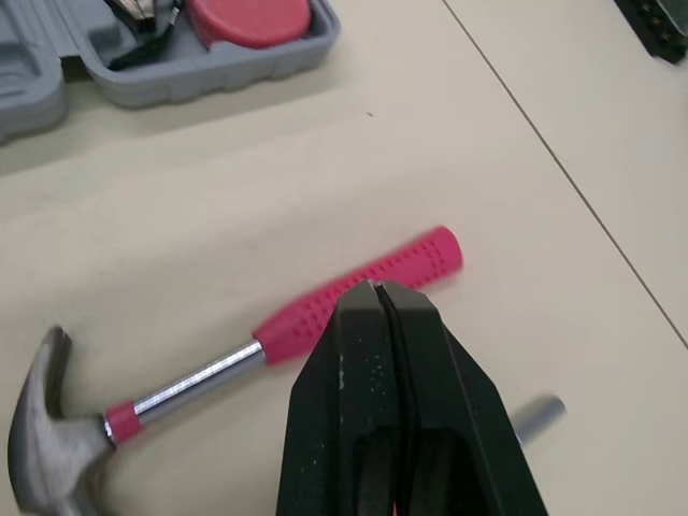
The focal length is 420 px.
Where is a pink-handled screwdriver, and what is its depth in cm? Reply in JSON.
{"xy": [290, 333], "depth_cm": 15.6}
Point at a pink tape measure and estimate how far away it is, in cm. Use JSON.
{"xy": [254, 24], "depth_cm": 18.5}
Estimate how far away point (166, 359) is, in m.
0.148
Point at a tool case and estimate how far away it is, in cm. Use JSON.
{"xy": [44, 32], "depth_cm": 15.9}
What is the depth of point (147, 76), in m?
0.166
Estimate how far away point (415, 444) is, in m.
0.058
